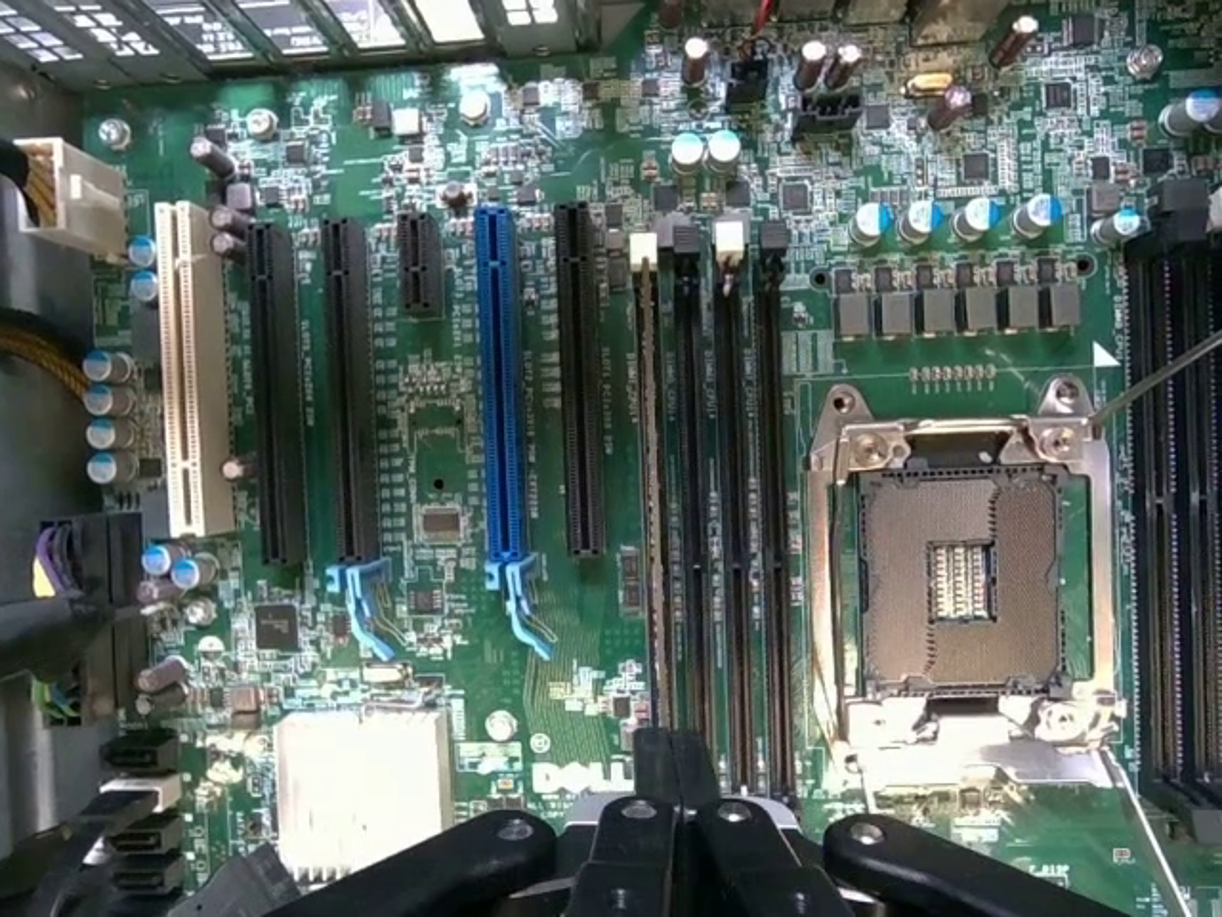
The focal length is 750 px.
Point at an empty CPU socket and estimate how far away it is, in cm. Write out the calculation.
Pixel: (961, 574)
Opposite edges: (958, 470), (963, 692)
Size in pixels = √((963 - 958)² + (692 - 470)²) = 222 px
Actual size ≈ 5.7 cm
Depth = focal length · actual size / size in pixels = 750 · 5.7 / 222 = 19.3 cm
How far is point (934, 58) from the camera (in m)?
0.192
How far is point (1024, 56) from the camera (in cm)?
19.1
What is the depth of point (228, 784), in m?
0.208
